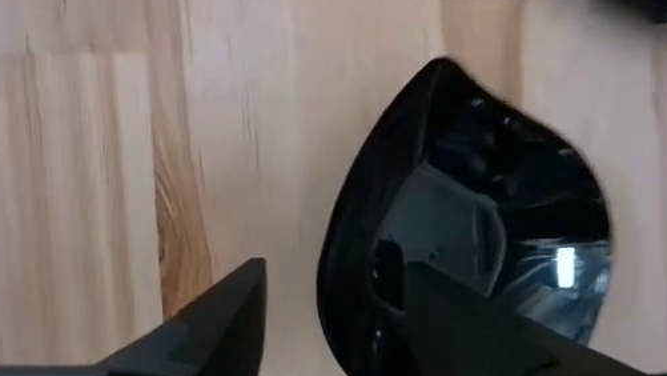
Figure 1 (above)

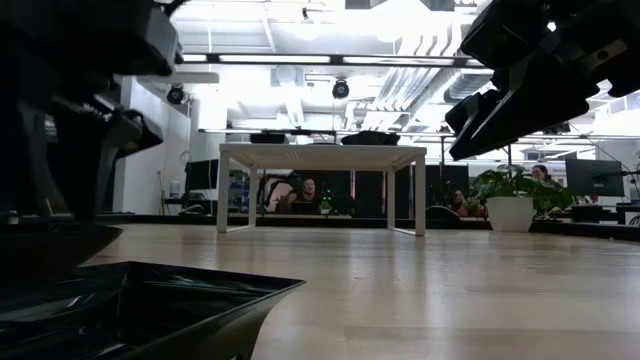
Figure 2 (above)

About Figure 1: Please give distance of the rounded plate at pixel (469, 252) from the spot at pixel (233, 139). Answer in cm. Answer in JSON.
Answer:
{"answer_cm": 7.9}
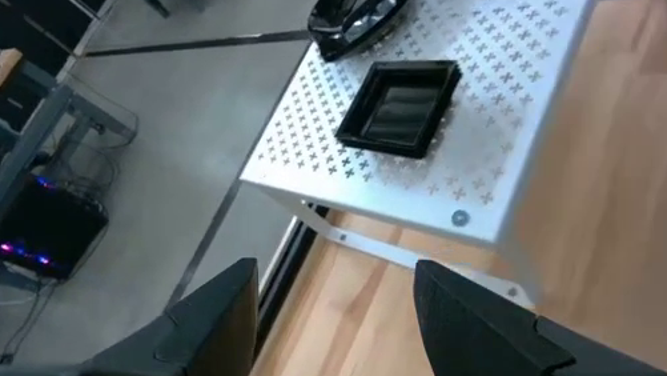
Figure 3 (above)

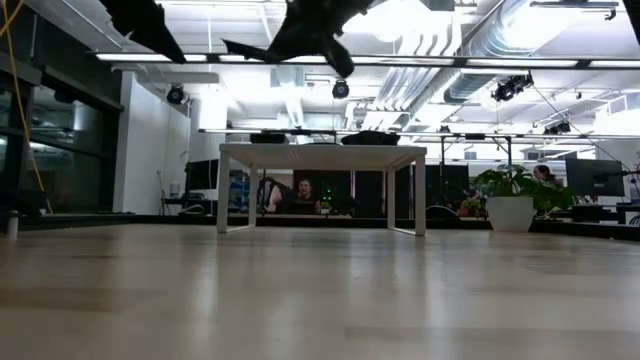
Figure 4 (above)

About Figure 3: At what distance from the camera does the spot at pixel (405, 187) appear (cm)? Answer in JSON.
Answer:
{"answer_cm": 27.2}
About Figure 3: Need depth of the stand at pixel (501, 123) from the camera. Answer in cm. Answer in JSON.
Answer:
{"answer_cm": 25.8}
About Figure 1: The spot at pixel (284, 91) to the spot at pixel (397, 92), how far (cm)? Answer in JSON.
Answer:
{"answer_cm": 3.8}
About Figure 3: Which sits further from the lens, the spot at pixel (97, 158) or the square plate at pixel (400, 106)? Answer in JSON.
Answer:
{"answer": "spot at pixel (97, 158)"}
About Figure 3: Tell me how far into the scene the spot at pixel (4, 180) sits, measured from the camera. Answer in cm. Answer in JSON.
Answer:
{"answer_cm": 232.1}
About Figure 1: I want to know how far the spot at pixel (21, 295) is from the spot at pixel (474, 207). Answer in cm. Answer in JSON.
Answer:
{"answer_cm": 13.3}
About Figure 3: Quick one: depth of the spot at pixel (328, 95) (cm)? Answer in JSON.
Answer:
{"answer_cm": 35.6}
